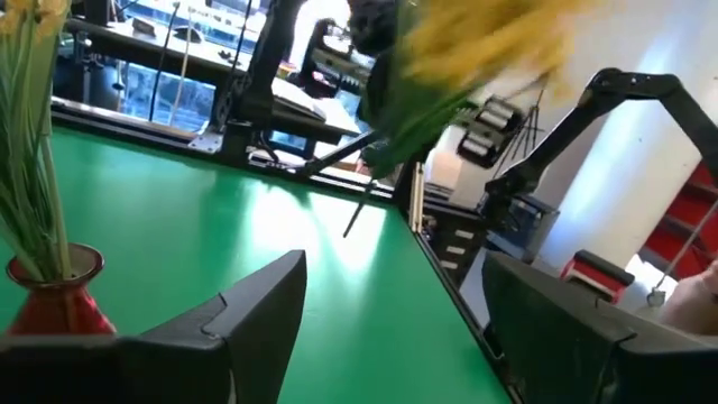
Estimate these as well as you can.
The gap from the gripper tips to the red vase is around 211 millimetres.
